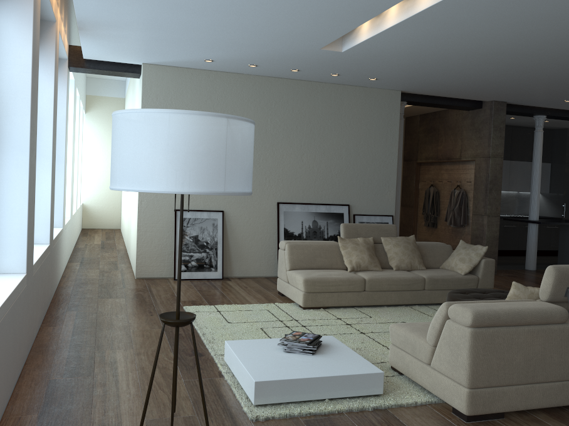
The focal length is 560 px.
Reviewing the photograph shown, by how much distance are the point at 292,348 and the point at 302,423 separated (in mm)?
800

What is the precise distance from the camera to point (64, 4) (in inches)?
261

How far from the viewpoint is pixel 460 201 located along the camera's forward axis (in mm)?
10245

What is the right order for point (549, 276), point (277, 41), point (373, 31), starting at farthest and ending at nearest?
point (277, 41) → point (373, 31) → point (549, 276)

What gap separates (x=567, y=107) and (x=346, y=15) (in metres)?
6.54

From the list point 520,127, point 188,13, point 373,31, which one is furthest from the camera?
point 520,127

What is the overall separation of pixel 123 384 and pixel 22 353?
2.69ft

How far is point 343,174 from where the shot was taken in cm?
866

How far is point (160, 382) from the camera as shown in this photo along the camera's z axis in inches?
153

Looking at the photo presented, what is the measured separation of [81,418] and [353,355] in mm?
1893

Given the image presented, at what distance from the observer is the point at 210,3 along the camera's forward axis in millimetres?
4917

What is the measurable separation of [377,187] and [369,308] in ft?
9.50

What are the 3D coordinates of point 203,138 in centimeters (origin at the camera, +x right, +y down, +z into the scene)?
(-36, -33, 246)

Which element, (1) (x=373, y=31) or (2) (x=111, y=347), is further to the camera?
(1) (x=373, y=31)

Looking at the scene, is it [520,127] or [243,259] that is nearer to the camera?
[243,259]

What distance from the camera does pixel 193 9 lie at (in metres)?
5.12

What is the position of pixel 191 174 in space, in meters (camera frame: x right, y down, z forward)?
(-0.41, -0.17, 2.45)

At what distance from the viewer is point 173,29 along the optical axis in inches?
229

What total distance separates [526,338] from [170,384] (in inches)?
93.4

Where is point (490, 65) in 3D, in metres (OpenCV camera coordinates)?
(2.57, -1.83, 6.86)

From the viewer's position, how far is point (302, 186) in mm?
8470

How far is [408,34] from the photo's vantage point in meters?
5.63

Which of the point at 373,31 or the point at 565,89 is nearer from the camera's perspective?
the point at 373,31
